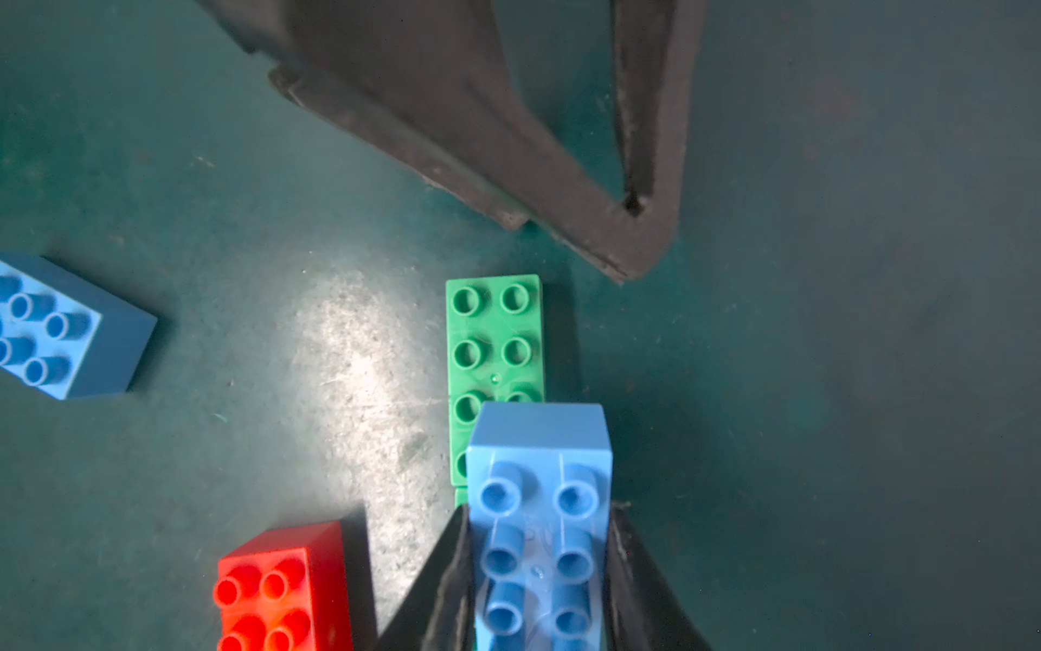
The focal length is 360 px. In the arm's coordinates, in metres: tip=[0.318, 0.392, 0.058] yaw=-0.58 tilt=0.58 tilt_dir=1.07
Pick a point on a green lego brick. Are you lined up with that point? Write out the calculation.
Green lego brick: pixel (496, 369)
Going straight down, the gripper lands at: (541, 533)
Offset right in the image ≈ -0.015 m
Offset up in the image ≈ 0.039 m
Image right, in the arm's axes = (cos(yaw), sin(yaw)) = (cos(-0.58), sin(-0.58)) = (0.836, -0.548)
Image up, in the arm's axes = (-sin(yaw), cos(yaw)) = (0.548, 0.836)
Move = offset right * image right + offset up * image up = -0.015 * (0.836, -0.548) + 0.039 * (0.548, 0.836) = (0.009, 0.041) m
Target = tip + move = (0.318, 0.392) + (0.009, 0.041) = (0.327, 0.433) m
Length of the move = sqrt(0.009^2 + 0.041^2) = 0.042 m
Lined up (within 0.02 m)? 0.042 >= 0.02, so no
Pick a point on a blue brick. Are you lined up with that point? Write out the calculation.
Blue brick: pixel (540, 448)
Going straight down, the gripper lands at: (541, 533)
Offset right in the image ≈ 0.000 m
Offset up in the image ≈ 0.024 m
Image right, in the arm's axes = (cos(yaw), sin(yaw)) = (cos(-0.58), sin(-0.58)) = (0.836, -0.548)
Image up, in the arm's axes = (-sin(yaw), cos(yaw)) = (0.548, 0.836)
Move = offset right * image right + offset up * image up = 0.000 * (0.836, -0.548) + 0.024 * (0.548, 0.836) = (0.013, 0.020) m
Target = tip + move = (0.318, 0.392) + (0.013, 0.020) = (0.331, 0.412) m
Length of the move = sqrt(0.013^2 + 0.020^2) = 0.024 m
Lined up (within 0.02 m)? 0.024 >= 0.02, so no
